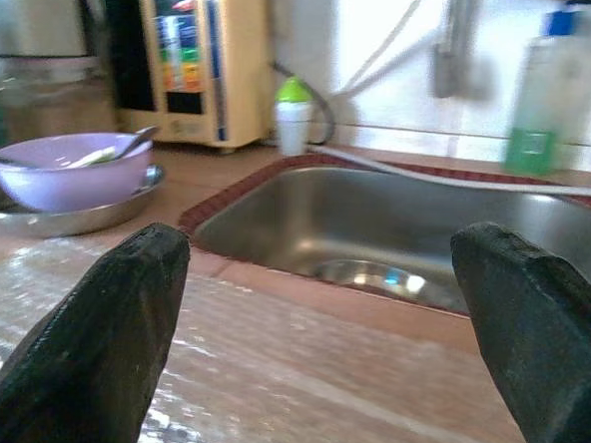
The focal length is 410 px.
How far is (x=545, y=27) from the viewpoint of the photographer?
50.0 centimetres

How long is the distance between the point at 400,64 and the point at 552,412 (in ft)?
2.022

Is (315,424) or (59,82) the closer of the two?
(315,424)

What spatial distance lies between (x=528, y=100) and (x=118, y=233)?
1.715 feet

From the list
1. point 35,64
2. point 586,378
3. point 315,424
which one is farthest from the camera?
point 35,64

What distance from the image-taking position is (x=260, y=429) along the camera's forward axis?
0.605 feet

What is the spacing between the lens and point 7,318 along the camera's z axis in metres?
0.261

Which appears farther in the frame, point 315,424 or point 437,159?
point 437,159

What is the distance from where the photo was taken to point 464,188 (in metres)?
0.544

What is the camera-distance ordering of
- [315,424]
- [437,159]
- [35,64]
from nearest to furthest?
[315,424]
[35,64]
[437,159]

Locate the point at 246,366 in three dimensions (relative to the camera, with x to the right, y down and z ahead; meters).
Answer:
(-0.027, 0.079, 0.221)

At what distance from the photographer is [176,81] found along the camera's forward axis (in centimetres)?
57.6

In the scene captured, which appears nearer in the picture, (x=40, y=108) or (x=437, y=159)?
(x=40, y=108)

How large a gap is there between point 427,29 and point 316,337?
51.1 centimetres

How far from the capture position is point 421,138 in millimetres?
637

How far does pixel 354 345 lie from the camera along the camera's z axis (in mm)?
238

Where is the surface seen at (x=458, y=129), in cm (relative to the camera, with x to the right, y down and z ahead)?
(25.0, -14.2, 61.3)

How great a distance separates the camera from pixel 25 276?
12.07 inches

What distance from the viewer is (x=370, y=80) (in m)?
0.632

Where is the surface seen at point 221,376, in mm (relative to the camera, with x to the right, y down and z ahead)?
(-39, 82, 214)

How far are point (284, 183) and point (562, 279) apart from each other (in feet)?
1.742

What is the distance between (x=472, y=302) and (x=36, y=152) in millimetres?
470

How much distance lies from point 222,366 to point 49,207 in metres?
0.266
